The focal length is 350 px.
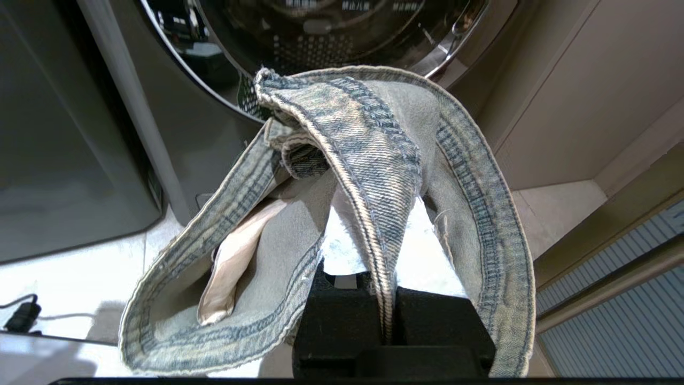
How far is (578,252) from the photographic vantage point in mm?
546

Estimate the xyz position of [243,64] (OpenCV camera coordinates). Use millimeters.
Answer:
(-140, -180, 482)

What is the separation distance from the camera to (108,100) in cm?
53.9

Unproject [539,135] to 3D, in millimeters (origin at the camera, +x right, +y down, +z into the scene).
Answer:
(457, -136, 806)

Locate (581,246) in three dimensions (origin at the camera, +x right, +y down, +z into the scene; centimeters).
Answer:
(37.2, 8.2, 53.9)

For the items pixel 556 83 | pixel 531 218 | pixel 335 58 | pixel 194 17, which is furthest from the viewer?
pixel 531 218

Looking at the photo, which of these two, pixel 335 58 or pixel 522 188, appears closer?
pixel 335 58

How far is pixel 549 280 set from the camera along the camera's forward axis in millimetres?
601

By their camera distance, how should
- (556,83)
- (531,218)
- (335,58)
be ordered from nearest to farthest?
(335,58)
(556,83)
(531,218)

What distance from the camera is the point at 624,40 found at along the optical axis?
2.058ft

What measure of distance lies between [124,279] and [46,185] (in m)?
0.24

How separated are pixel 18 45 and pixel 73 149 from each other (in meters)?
0.17

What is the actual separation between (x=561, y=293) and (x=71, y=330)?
881mm

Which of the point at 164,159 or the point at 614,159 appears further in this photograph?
the point at 614,159

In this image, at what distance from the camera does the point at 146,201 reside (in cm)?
71.7

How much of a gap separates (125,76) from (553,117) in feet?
2.68

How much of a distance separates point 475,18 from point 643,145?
752mm

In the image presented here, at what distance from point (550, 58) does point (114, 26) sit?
26.96 inches

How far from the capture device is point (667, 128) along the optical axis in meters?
0.88

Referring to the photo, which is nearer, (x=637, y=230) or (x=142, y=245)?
(x=637, y=230)

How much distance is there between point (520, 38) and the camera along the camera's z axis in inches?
24.79

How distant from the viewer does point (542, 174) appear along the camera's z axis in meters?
0.96

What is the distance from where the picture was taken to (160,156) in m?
0.60
